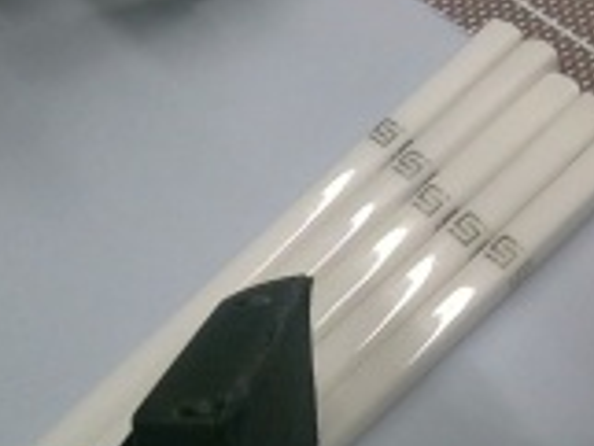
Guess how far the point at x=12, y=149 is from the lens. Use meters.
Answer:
0.164 m.
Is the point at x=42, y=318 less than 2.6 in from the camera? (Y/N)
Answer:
N.
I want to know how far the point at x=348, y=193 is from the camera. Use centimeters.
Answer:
13.1 cm.
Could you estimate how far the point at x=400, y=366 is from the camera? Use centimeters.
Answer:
11.4 cm.
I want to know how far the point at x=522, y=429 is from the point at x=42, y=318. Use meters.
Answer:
0.079 m.
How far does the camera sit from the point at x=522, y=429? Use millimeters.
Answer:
107 mm.
